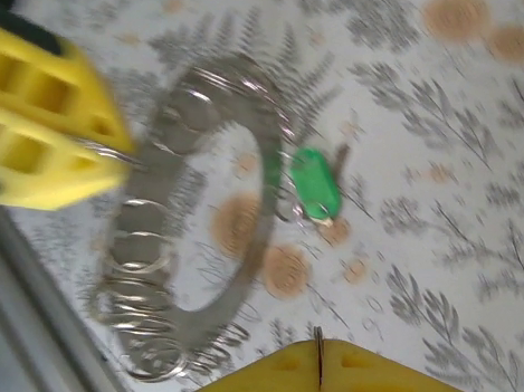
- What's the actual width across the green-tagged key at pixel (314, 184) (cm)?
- 2.5cm.
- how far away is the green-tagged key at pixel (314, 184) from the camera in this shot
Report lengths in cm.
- 26.4cm.
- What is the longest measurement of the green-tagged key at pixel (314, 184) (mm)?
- 51mm.
